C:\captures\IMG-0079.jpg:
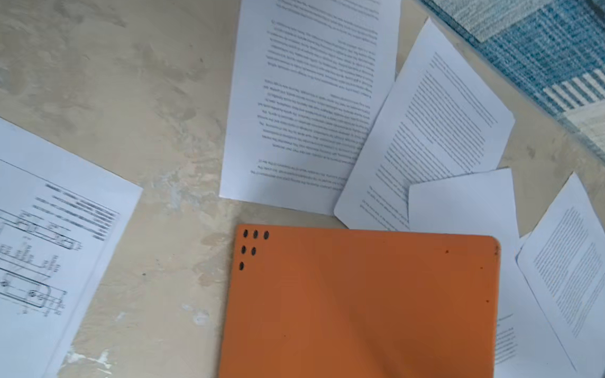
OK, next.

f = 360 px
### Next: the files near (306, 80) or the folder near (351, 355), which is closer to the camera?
the folder

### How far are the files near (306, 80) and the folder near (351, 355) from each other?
approximately 294 mm

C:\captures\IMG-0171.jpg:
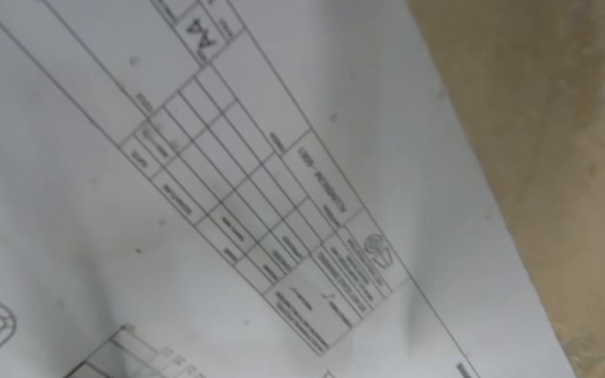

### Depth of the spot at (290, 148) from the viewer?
approximately 88 mm

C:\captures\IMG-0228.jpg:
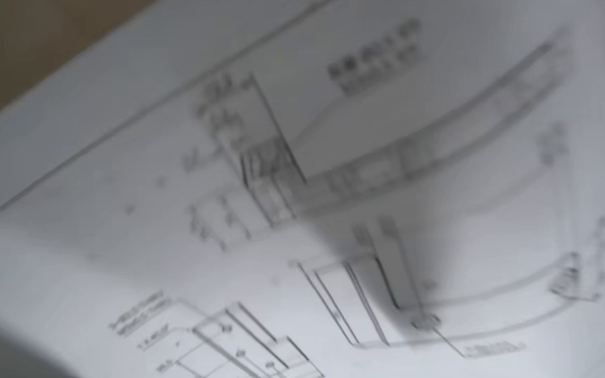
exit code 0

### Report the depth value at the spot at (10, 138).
approximately 63 mm

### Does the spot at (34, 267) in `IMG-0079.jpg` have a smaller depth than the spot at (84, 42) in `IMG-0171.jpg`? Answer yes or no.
no

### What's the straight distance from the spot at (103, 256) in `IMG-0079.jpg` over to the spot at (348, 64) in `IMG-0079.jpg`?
approximately 337 mm

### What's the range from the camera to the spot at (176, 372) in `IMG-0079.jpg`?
approximately 323 mm

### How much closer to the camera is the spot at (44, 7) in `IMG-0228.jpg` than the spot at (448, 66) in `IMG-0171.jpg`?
30 mm

